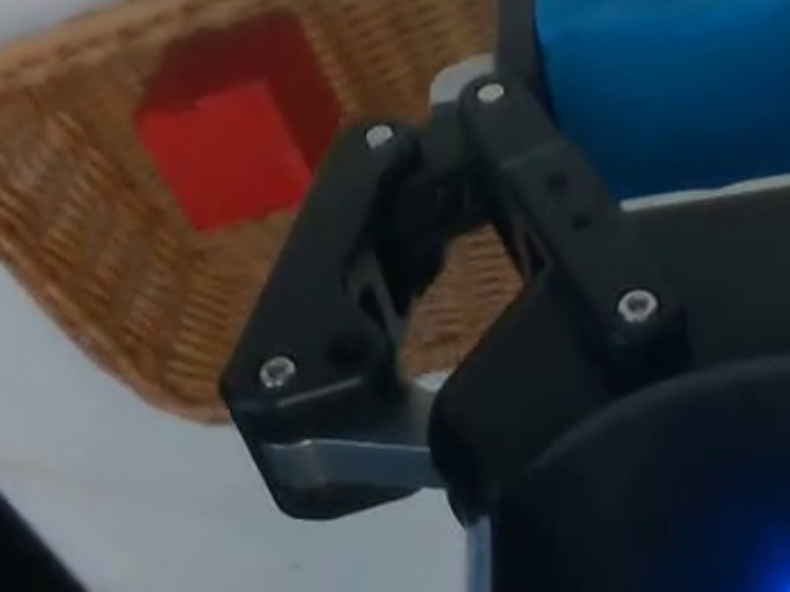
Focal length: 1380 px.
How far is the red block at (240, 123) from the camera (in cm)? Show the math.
Physical span ≈ 6.6 cm
Edge pixels: (158, 165), (325, 81)
Span in the image = √((325 − 158)² + (165 − 81)²) = 187 px
Distance from the camera = focal length × physical span ÷ span in the image = 1380 × 6.6 ÷ 187 = 48.7 cm
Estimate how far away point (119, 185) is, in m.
0.537
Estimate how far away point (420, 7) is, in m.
0.480
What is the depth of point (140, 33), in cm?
43.2
